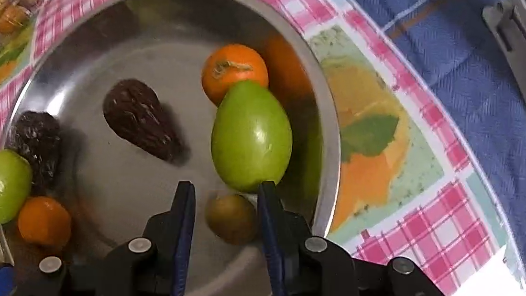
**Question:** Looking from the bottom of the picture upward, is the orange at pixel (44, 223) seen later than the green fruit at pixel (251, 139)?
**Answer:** no

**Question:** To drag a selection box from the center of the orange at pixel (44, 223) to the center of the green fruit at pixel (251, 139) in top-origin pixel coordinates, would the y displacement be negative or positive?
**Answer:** negative

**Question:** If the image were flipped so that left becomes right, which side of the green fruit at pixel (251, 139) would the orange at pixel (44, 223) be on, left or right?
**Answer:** right

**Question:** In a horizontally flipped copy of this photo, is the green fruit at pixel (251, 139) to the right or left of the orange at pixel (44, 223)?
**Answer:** left

